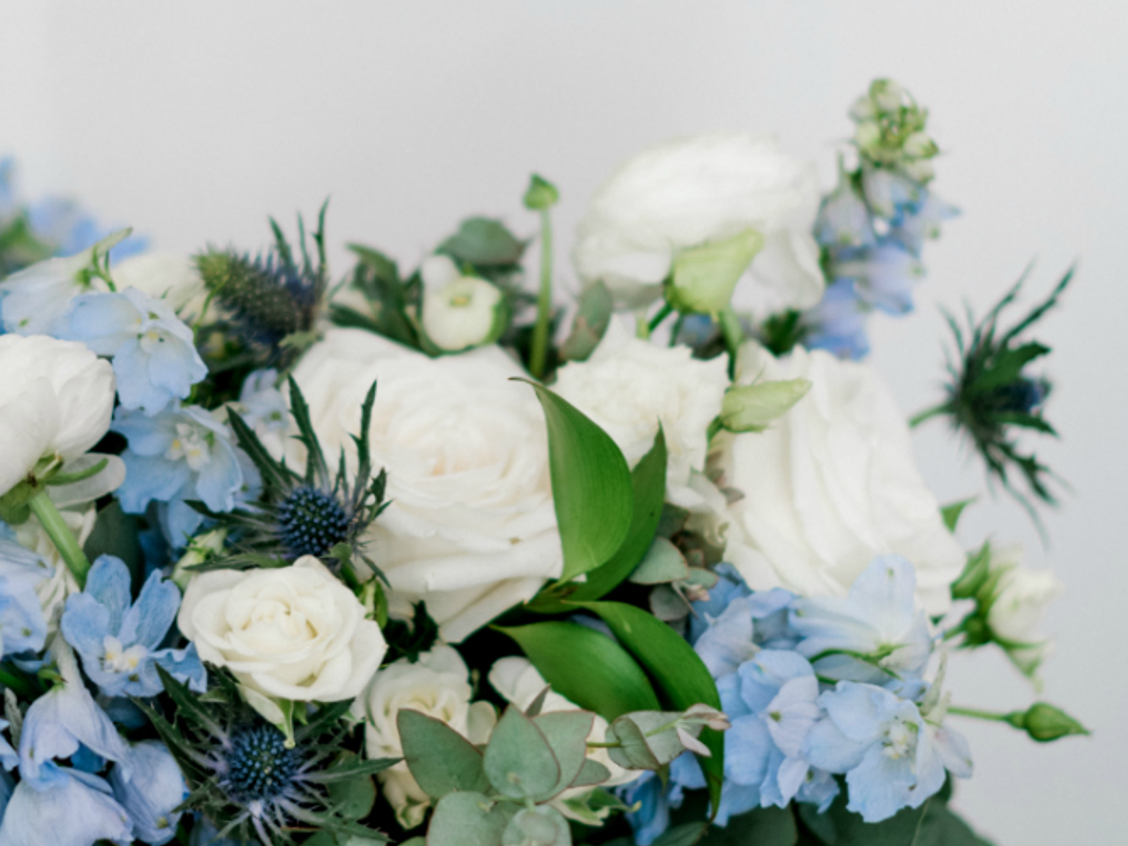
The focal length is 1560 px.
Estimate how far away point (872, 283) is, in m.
0.404
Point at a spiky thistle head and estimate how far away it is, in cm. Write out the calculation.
Pixel: (1003, 394)
Edges: (998, 302), (1030, 512)
Span in pixels = sqrt((1030 - 998)**2 + (512 - 302)**2) = 212 px
Physical span ~ 5.5 cm
Distance from the camera = focal length * physical span / span in pixels = 1560 * 5.5 / 212 = 40.5 cm
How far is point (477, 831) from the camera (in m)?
0.302
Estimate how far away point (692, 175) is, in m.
0.383
